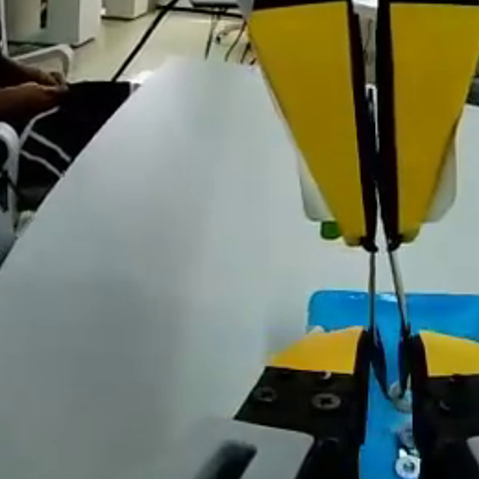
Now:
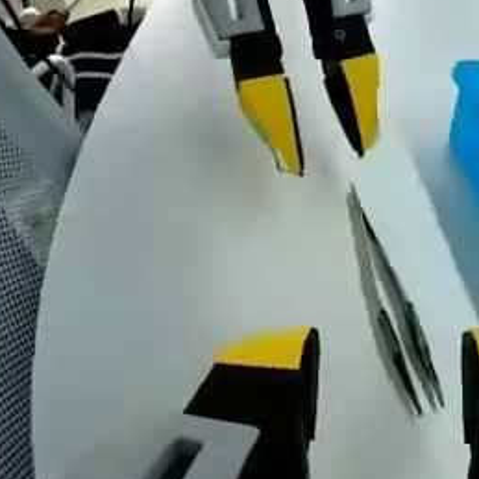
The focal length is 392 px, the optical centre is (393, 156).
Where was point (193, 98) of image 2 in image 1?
[105, 243]
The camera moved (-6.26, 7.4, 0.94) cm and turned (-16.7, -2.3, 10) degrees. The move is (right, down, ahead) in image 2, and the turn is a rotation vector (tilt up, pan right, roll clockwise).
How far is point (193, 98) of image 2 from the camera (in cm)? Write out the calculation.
Match in image 1: (105, 243)
Lens distortion: too large to triangulate
Estimated depth ≈ 25.6 cm
